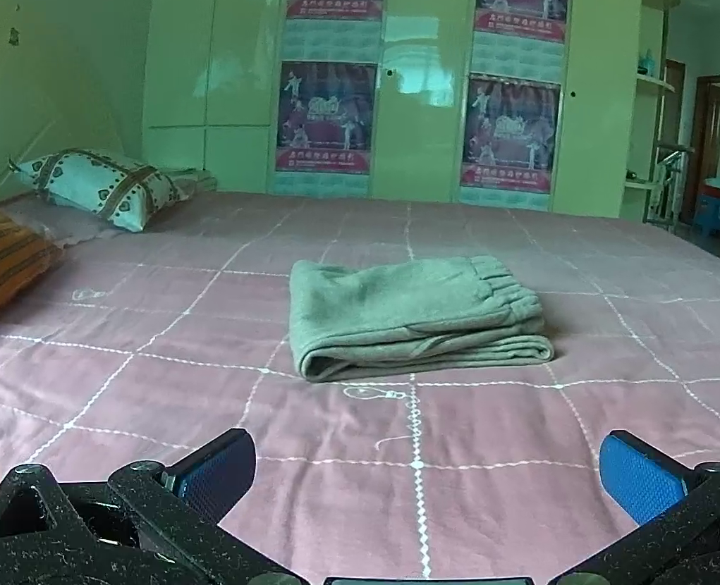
am i right that the spot at pixel 125,74 is further from camera than the pink bed at 640,342
Write 1 for yes and 0 for no. 1
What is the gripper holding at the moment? Nothing
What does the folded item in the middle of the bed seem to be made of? Soft fabric
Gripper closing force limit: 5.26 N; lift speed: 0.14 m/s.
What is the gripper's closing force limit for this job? 5.26 N
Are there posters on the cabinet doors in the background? Yes
